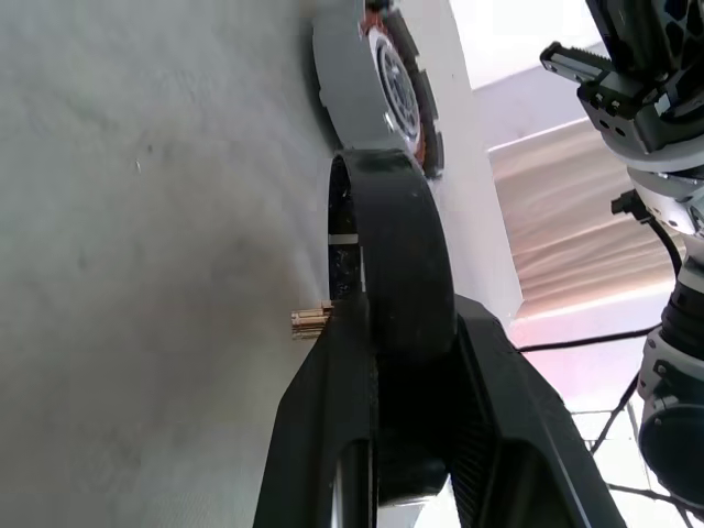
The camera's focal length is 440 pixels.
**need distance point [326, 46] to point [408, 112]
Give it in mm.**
Looks like 49 mm.

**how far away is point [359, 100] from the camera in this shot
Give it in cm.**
Around 17.5 cm.

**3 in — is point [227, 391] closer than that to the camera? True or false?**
false

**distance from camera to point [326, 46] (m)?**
Roughly 0.173 m from the viewpoint.

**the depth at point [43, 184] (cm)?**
Approximately 8.1 cm.

